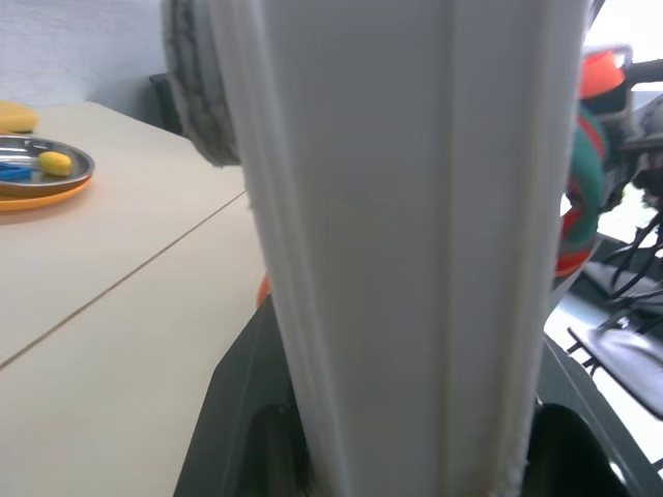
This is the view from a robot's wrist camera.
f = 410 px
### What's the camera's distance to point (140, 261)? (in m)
0.377 m or so.

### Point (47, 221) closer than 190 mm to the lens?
No.

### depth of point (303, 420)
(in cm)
About 6.0 cm from the camera.

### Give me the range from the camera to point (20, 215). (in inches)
Approximately 15.1 in.

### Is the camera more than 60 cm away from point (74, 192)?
No.

